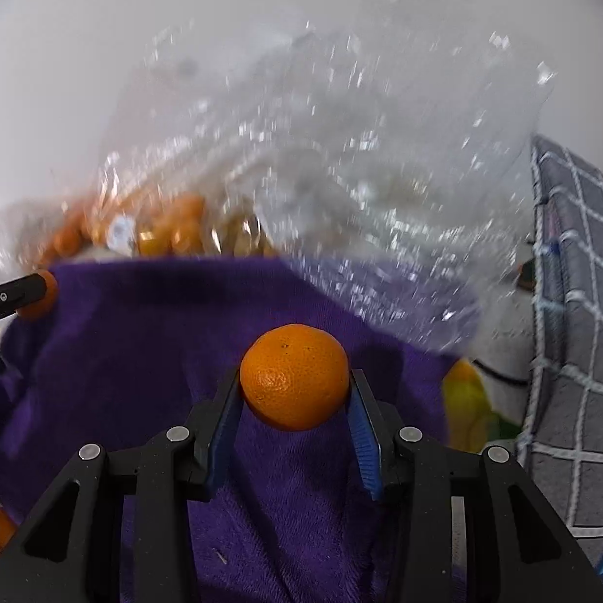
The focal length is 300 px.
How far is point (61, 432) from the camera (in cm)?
14.9
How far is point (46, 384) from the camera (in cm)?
17.7
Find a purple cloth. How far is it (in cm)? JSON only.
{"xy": [137, 341], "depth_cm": 19.8}
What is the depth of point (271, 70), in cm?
21.5
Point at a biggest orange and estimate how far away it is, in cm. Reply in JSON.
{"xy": [294, 369], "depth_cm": 10.2}
